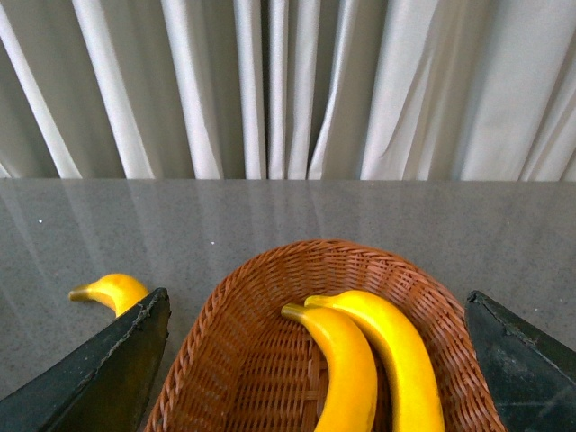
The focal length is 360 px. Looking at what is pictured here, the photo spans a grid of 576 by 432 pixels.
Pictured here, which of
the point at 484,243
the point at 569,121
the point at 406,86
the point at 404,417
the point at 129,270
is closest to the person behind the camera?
the point at 404,417

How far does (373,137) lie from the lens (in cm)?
60.9

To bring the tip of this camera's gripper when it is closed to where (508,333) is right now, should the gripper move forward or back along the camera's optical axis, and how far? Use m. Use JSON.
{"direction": "back", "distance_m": 0.018}

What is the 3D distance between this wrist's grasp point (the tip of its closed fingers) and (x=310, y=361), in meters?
0.255

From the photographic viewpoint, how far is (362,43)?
21.30 inches

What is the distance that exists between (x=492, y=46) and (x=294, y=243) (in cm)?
44.3

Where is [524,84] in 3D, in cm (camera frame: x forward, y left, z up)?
(54.7, -36.4, 21.0)

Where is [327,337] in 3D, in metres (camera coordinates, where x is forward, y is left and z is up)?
(0.317, -0.035, -0.104)

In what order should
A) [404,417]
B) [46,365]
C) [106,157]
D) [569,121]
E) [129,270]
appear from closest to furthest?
[404,417]
[46,365]
[129,270]
[569,121]
[106,157]

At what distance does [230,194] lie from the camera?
0.633 metres

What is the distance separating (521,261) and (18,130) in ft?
2.823

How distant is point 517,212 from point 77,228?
0.696 metres

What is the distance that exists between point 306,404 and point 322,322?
0.230 ft

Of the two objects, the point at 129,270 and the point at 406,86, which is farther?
the point at 406,86

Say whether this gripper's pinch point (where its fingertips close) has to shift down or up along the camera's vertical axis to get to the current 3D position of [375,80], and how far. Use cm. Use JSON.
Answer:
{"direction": "up", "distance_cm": 24.6}

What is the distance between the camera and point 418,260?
475mm

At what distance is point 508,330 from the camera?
0.082m

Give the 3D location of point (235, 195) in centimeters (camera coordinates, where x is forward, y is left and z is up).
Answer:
(63.0, 9.2, 4.3)

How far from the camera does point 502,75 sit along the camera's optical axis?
0.548 m

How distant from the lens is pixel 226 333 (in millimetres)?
326

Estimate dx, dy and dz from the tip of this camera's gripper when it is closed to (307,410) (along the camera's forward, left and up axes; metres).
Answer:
(0.194, -0.008, -0.135)

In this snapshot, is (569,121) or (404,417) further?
(569,121)

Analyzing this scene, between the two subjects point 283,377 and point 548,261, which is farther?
point 548,261

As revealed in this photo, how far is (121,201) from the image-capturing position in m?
0.614

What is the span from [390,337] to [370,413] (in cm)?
7.0

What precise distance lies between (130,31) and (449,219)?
0.582 metres

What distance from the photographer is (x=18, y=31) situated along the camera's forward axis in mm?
539
